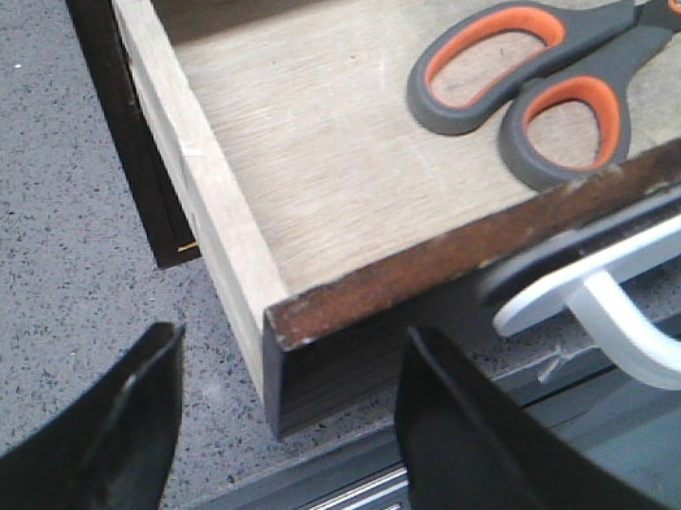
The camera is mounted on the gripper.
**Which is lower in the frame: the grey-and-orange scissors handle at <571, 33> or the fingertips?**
the fingertips

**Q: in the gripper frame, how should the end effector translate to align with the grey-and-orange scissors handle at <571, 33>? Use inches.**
4 right, 2 up

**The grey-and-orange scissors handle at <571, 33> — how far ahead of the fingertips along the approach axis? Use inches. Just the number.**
6

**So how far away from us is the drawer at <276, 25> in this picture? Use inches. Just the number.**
10

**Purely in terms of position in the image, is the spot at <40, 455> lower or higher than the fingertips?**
lower

